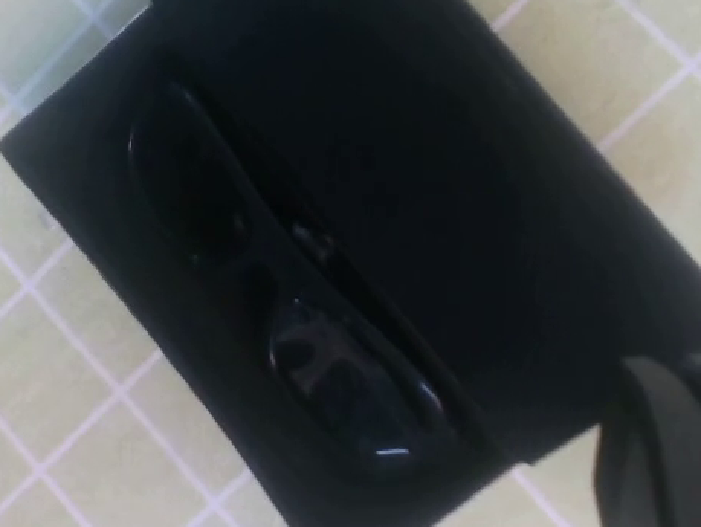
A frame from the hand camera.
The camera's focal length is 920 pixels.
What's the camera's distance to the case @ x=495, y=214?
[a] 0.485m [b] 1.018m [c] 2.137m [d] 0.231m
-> d
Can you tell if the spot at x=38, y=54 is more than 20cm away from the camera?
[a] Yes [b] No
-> a
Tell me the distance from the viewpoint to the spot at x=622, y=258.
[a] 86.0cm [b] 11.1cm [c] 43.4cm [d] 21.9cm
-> d
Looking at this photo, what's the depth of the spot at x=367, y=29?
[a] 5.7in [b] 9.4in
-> b
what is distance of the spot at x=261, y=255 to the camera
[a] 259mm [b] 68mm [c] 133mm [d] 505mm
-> a
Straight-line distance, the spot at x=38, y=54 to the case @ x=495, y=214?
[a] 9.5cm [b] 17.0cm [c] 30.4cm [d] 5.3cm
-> b
